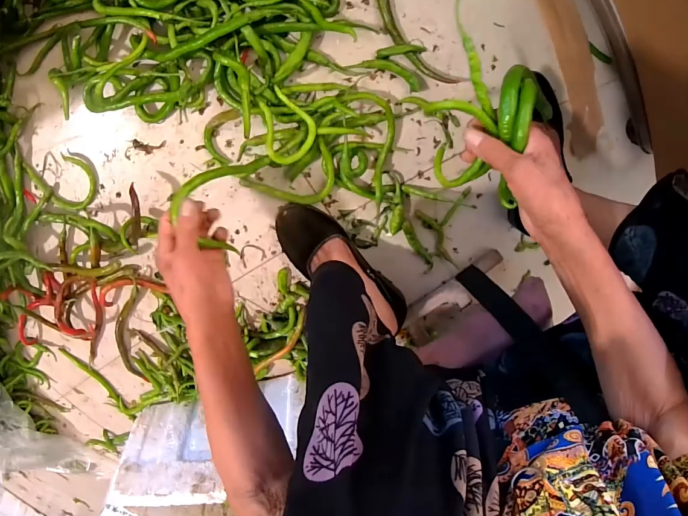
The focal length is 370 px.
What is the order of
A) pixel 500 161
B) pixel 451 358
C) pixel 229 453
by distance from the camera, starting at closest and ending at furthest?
pixel 500 161 < pixel 229 453 < pixel 451 358

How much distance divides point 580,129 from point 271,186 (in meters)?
0.466

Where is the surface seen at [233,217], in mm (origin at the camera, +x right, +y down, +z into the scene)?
(-152, -58, 495)

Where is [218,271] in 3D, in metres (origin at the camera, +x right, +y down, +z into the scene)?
(-0.126, 0.013, 0.356)

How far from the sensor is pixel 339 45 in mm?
399

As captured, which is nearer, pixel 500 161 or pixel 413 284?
pixel 500 161

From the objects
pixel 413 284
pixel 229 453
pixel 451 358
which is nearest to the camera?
pixel 229 453

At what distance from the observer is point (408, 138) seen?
46.2 cm

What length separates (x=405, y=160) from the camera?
476mm

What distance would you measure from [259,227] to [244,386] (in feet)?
0.771

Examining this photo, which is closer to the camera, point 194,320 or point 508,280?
point 194,320

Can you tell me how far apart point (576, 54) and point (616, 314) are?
1.308 ft

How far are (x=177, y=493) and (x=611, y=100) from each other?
3.089 feet

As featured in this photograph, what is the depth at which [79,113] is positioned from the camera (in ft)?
1.252

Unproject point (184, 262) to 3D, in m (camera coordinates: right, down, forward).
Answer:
(-0.150, 0.003, 0.327)

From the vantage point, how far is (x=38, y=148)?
1.274 feet

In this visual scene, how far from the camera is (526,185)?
26.2cm

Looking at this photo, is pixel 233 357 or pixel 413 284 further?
pixel 413 284

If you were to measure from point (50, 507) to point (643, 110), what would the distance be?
2.535 metres

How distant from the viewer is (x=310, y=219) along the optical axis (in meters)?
0.483

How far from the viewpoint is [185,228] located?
0.331m

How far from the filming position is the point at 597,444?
8.10 inches

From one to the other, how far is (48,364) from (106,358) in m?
0.181
